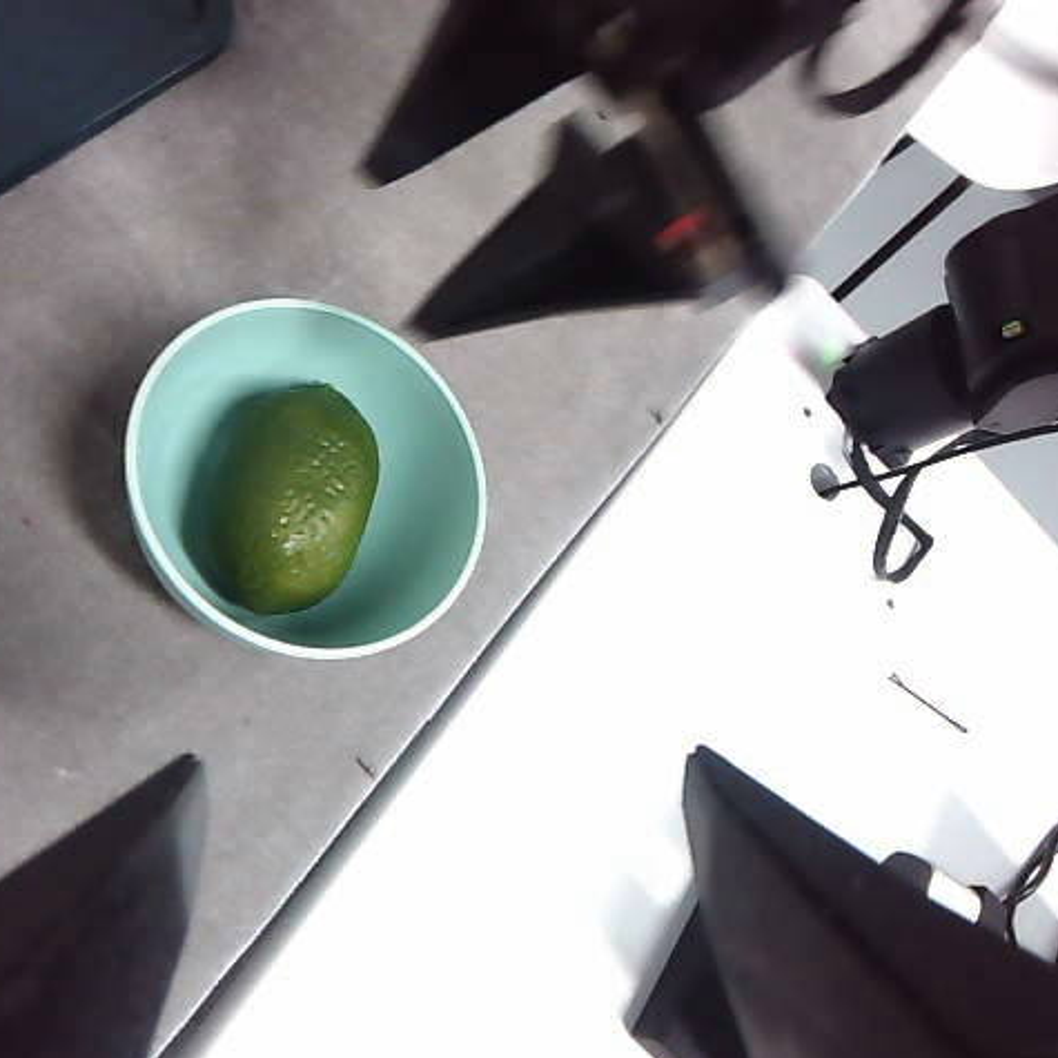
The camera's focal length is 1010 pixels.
is the avocado over 10 cm wide
Answer: nope
distance from camera to the avocado? (Unit: cm) No need to be exact.
Answer: It's roughly 32 cm from the lens.
I'd like to know the distance between the bowl at x=455, y=479 and the avocado at x=295, y=493. (Unit: cm) No need to be exact.
Answer: That's roughly 6 cm.
longest dimension the avocado
(Unit: cm) No need to be exact.
Answer: I make the avocado about 8 cm.
Range to the bowl? (Unit: cm) No need to be exact.
Answer: 36 cm or so.
